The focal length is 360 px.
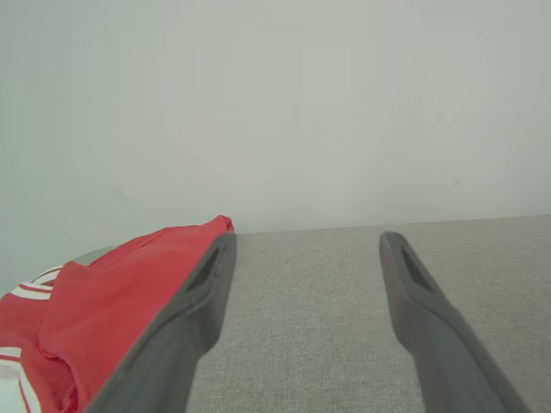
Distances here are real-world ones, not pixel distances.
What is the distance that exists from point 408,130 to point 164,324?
0.583m

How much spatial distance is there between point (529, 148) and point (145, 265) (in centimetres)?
62.3

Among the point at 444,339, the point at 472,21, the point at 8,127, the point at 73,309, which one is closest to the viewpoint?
the point at 444,339

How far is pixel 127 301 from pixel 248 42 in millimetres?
426

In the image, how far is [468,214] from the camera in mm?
618

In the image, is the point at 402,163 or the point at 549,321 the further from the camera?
the point at 402,163

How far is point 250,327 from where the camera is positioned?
0.291 m

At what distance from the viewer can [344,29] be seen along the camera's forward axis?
546 mm

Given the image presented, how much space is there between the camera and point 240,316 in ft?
1.001

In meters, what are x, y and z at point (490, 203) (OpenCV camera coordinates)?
(0.389, -0.006, 0.609)

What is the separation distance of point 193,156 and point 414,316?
0.579 meters

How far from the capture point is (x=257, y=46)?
56.2 cm

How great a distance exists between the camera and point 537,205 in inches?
23.73

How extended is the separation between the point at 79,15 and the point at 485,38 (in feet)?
2.030

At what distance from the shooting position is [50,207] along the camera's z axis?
2.173ft

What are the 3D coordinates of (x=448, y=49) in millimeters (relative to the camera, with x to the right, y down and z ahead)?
(268, -243, 541)

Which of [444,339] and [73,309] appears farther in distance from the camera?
[73,309]

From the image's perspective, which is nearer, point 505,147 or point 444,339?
point 444,339

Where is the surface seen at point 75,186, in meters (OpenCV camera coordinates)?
(-0.347, -0.034, 0.648)

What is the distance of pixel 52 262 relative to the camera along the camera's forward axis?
2.279 ft

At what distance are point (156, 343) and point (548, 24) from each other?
70.3 centimetres

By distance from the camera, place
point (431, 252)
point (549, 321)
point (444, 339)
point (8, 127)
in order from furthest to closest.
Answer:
point (8, 127), point (431, 252), point (549, 321), point (444, 339)

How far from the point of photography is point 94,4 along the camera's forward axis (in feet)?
1.839
